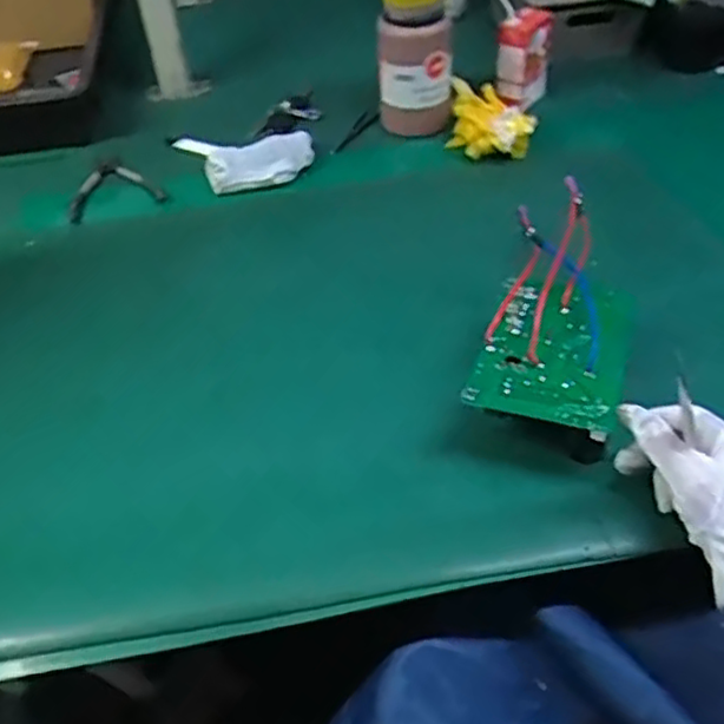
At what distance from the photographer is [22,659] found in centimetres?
51.1

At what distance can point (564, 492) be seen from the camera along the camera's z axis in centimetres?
58.3

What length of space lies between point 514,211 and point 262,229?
27.8cm

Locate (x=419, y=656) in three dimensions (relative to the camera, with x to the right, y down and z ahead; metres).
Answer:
(0.040, 0.208, 0.548)

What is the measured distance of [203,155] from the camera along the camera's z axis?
92.4 cm

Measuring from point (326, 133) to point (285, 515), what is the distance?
22.87 inches

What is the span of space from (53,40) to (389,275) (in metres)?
0.703

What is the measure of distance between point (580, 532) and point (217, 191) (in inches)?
22.07

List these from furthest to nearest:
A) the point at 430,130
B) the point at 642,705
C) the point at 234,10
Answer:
1. the point at 234,10
2. the point at 430,130
3. the point at 642,705

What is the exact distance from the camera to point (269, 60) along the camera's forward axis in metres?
1.101

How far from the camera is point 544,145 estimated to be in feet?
2.911

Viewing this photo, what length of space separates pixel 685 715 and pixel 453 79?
0.693 metres

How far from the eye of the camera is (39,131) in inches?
40.49

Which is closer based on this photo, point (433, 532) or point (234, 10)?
point (433, 532)

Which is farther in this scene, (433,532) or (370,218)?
(370,218)

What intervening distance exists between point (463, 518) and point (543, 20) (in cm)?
59.5

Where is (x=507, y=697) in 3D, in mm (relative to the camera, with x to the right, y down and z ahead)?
(104, 239, 551)

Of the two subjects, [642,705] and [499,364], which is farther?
[499,364]

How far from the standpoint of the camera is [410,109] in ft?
3.090

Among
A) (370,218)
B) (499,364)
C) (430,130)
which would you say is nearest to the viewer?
(499,364)

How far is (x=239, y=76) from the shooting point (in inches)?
45.15

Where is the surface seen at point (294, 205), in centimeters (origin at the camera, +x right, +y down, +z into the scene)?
(-7.6, -17.6, 87.2)

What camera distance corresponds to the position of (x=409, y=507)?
624mm
